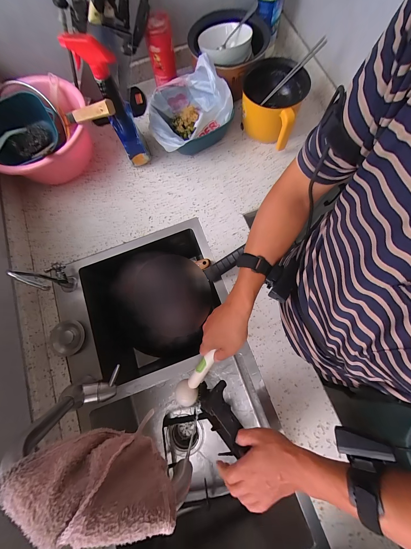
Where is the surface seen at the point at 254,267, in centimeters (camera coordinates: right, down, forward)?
(8.3, -1.2, 36.7)

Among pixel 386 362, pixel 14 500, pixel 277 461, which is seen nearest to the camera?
pixel 14 500

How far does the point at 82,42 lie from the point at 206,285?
52.5cm

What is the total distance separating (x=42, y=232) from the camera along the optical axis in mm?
605

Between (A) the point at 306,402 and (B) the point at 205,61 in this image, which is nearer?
(A) the point at 306,402

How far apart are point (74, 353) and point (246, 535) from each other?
58.6 cm

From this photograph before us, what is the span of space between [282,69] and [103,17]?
0.43 m

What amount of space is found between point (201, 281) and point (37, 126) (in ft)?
2.02

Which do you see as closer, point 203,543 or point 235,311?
point 235,311

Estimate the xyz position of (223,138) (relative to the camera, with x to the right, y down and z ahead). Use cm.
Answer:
(5.5, -41.2, 65.3)

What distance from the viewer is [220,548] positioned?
48.4 centimetres

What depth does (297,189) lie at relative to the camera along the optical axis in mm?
335

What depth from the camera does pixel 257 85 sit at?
1.951 ft

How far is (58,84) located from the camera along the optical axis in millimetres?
563

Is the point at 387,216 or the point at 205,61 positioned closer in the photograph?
the point at 387,216

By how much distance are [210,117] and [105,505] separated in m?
0.73

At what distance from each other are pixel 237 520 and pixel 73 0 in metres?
1.26

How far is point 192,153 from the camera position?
2.108 feet

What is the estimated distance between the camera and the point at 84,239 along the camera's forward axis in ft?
1.96

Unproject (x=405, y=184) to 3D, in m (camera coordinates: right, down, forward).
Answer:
(0.167, -0.075, 0.181)

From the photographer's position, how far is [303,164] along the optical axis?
29.9 cm

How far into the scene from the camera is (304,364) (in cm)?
49.9

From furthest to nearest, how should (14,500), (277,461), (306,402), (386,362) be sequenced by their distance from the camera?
(306,402), (277,461), (386,362), (14,500)
